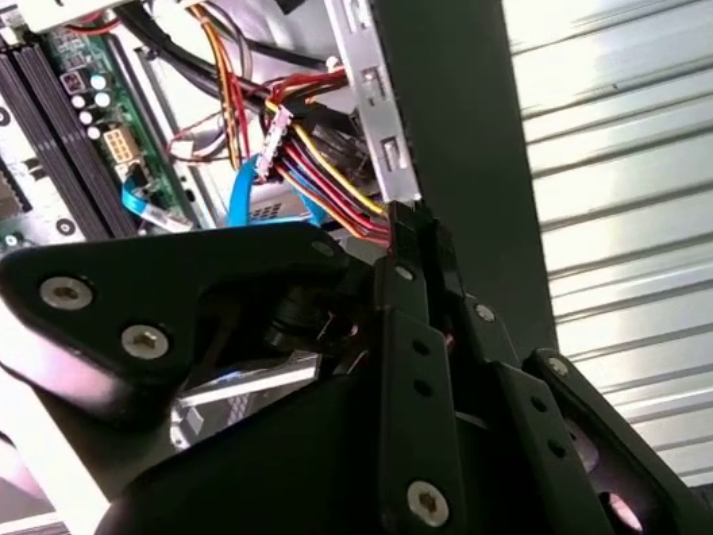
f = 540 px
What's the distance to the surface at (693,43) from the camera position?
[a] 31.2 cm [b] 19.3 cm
[a] 31.2 cm
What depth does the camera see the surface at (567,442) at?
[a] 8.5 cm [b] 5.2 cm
[a] 8.5 cm
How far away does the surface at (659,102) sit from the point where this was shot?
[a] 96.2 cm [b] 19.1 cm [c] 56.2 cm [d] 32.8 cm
[d] 32.8 cm
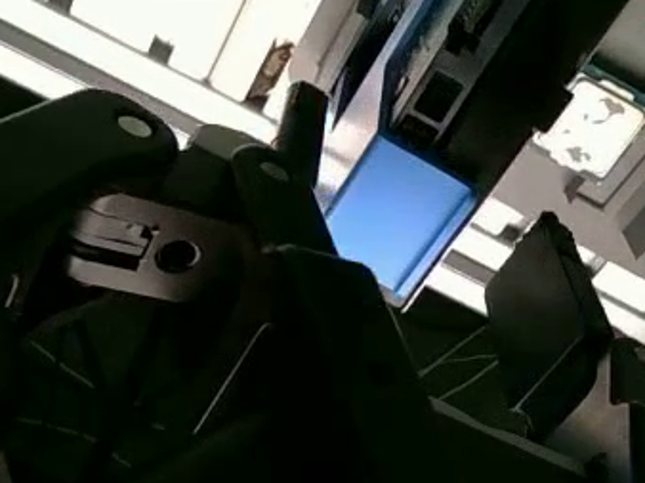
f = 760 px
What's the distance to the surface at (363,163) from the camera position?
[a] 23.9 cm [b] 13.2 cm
[b] 13.2 cm
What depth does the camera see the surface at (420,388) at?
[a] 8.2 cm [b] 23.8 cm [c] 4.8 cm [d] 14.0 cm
[a] 8.2 cm
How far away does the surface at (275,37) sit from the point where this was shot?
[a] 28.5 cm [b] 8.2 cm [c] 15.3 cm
[a] 28.5 cm
